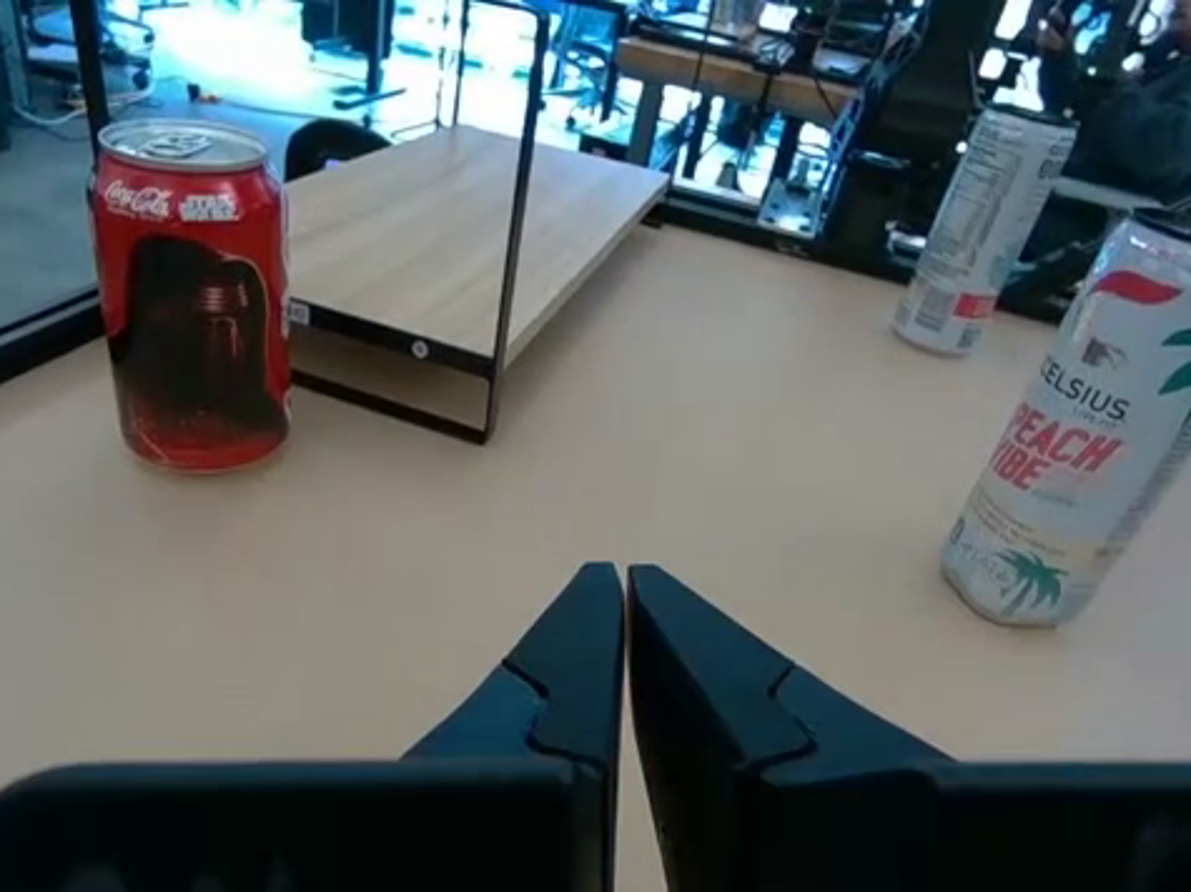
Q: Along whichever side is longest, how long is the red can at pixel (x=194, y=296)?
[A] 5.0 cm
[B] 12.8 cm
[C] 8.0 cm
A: [B]
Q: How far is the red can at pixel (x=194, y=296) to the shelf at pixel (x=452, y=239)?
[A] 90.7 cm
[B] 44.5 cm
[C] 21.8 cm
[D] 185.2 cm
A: [C]
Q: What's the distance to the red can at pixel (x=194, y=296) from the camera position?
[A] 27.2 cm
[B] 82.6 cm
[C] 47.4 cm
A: [A]
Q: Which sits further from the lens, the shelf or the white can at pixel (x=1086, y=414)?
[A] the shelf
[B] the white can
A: [A]
